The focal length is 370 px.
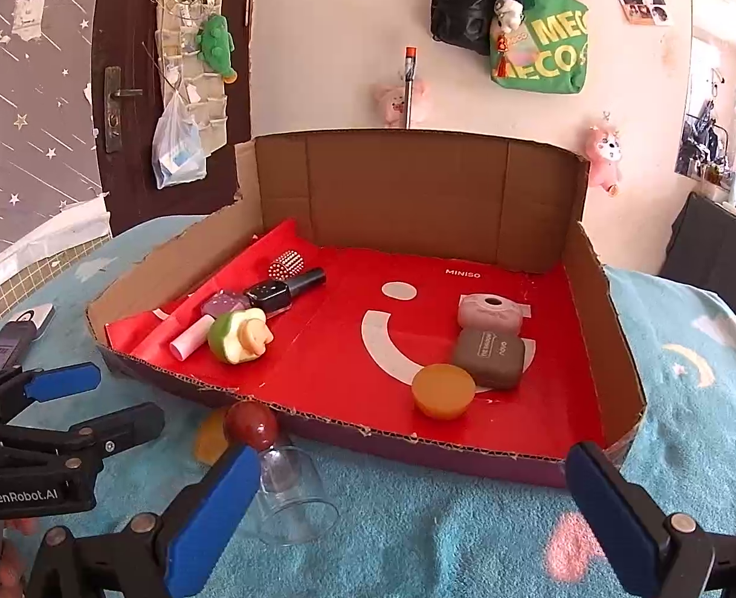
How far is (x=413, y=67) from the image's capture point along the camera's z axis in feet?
3.53

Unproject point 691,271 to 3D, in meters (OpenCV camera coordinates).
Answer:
(1.177, -0.142, 0.977)

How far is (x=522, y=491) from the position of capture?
16.2 cm

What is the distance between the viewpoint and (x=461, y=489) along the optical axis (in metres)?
0.17

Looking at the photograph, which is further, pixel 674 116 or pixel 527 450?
pixel 674 116

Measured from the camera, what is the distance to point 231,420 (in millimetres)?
154

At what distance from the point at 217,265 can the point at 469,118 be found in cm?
115.4

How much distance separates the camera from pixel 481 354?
228 mm

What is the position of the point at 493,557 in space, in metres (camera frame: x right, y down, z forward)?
(0.055, 0.118, 0.132)

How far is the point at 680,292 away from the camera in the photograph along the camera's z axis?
0.35 m

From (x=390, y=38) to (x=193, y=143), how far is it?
777mm

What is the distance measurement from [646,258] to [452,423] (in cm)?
151.5

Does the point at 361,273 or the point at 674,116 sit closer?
the point at 361,273

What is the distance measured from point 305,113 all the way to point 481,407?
1455mm

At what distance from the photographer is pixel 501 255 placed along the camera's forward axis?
0.36 metres

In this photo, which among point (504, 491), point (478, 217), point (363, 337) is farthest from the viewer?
point (478, 217)

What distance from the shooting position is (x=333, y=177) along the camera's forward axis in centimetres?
38.7

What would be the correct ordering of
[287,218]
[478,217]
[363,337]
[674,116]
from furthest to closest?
1. [674,116]
2. [287,218]
3. [478,217]
4. [363,337]

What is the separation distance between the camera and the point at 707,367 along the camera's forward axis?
0.23 meters

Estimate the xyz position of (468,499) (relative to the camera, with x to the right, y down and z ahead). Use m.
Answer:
(0.049, 0.101, 0.161)

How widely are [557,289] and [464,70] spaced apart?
3.789ft

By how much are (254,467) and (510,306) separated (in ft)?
0.74

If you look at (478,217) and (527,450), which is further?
(478,217)
